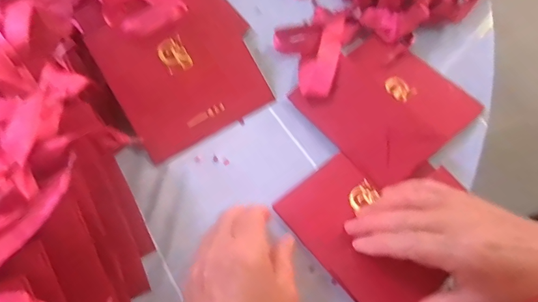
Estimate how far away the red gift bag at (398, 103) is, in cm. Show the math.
Endpoints: (341, 57), (435, 153)
Actual size ≈ 13.3 cm
Size in the image = √((435 − 341)² + (153 − 57)²) = 134 px
Focal length ≈ 400 px
Depth = focal length × actual size / size in the image = 400 × 13.3 / 134 = 39.7 cm
